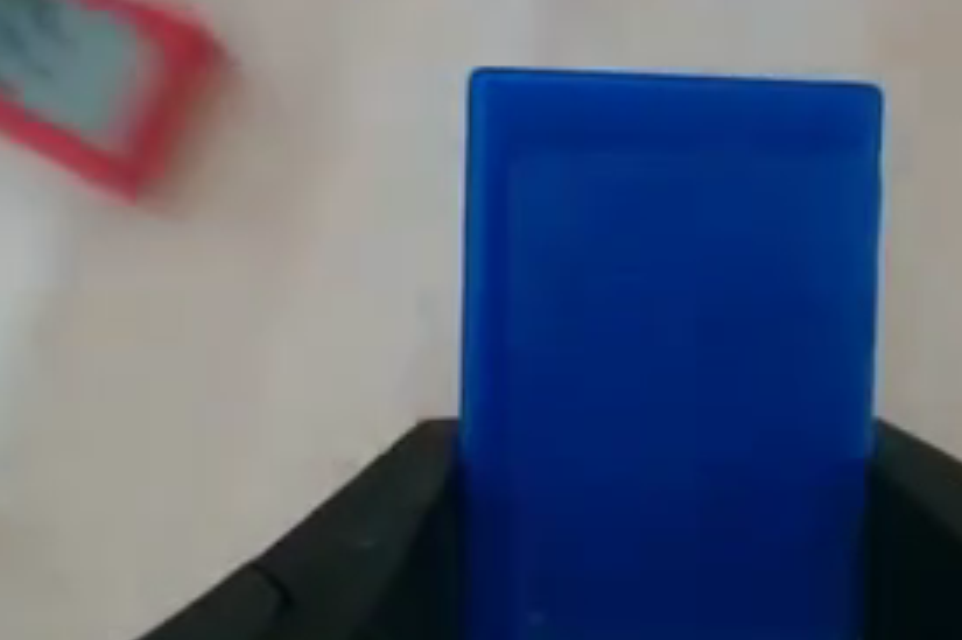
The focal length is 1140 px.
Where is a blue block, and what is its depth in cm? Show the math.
Location: (673, 194)
Edge pixels: (463, 427), (869, 438)
Apparent size = √((869 − 463)² + (438 − 427)²) = 406 px
Actual size ≈ 3.3 cm
Distance from the camera = focal length × actual size ÷ apparent size = 1140 × 3.3 ÷ 406 = 9.3 cm
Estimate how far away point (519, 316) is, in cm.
9.3
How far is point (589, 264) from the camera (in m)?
0.09
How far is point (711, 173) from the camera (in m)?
0.09
